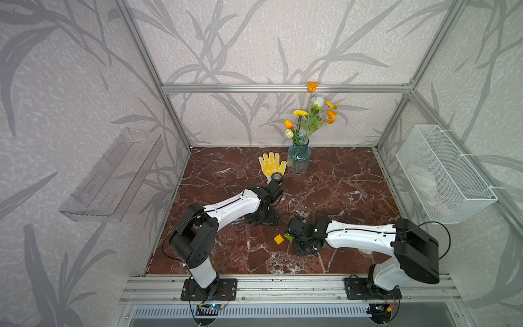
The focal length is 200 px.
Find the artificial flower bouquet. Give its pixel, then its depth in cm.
(307, 124), 96.8 cm
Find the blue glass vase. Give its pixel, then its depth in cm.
(298, 155), 104.0 cm
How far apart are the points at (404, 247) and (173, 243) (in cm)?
52.3
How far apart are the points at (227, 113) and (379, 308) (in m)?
1.101
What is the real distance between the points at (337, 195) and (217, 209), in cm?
69.4
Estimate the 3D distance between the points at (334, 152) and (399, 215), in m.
0.472
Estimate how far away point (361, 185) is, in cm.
106.0
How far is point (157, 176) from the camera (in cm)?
96.7
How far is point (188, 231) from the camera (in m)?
0.494
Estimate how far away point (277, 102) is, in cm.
104.8
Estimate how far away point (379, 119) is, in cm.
113.4
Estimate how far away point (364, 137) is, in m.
1.235
